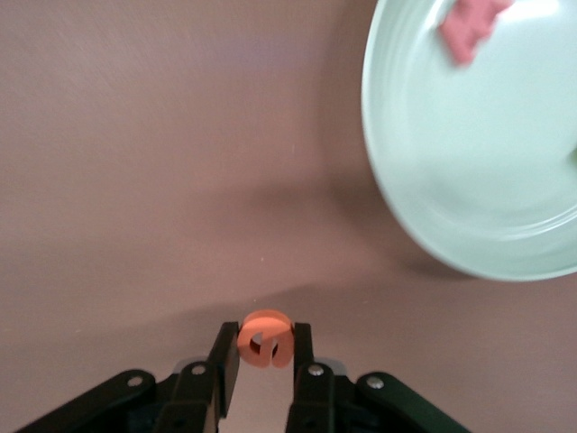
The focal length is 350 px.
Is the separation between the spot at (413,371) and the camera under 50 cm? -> Yes.
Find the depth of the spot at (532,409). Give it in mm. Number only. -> 243
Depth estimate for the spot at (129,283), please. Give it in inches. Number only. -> 7.7
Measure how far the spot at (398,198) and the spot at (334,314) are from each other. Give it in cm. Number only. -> 8.2
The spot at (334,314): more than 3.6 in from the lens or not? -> Yes.
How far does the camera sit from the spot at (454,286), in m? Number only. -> 0.213
